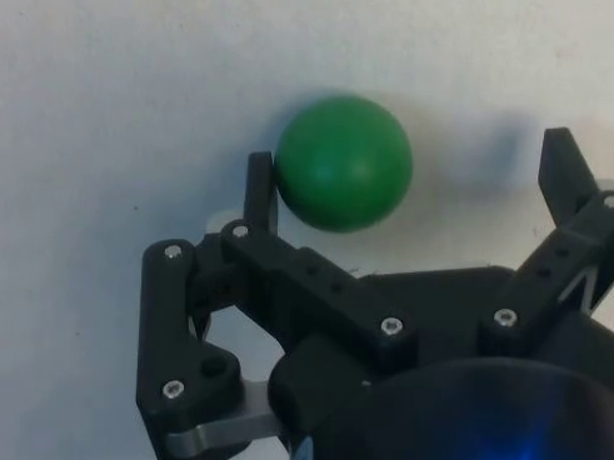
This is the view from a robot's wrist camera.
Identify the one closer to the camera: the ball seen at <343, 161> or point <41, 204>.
The ball seen at <343, 161> is nearer the lens.
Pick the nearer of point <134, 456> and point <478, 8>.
Point <478, 8> is closer to the camera.
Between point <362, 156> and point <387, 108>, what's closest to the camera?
Closer: point <362, 156>
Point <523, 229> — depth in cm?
Somewhere near 28.9 cm.
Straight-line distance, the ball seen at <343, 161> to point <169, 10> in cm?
Close to 7.3 cm.
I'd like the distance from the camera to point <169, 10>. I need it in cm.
23.9 cm, roughly.
